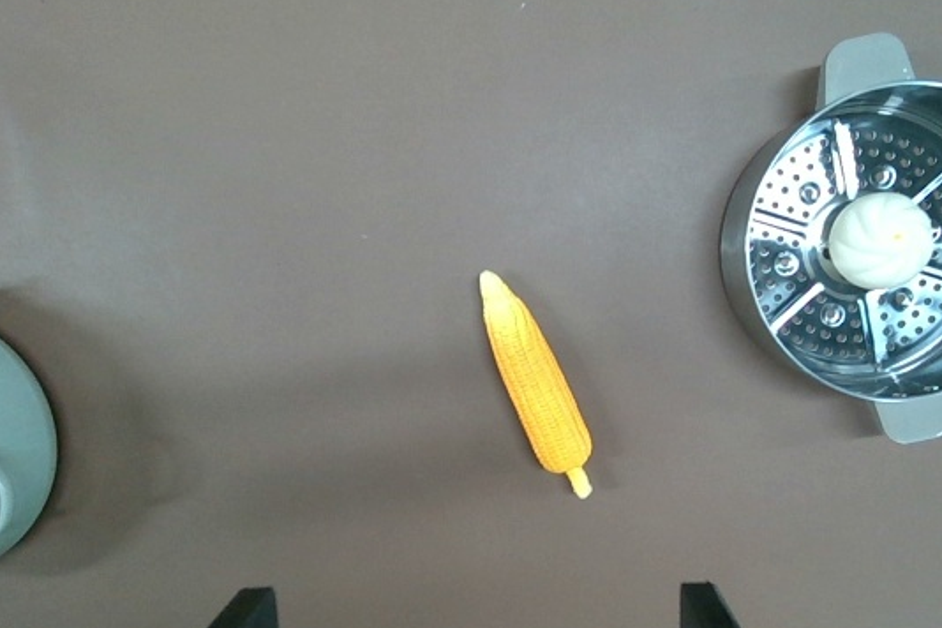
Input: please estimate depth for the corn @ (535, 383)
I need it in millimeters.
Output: 567mm
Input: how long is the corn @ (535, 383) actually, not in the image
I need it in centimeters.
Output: 21.3cm
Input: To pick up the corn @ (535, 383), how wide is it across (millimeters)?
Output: 46mm
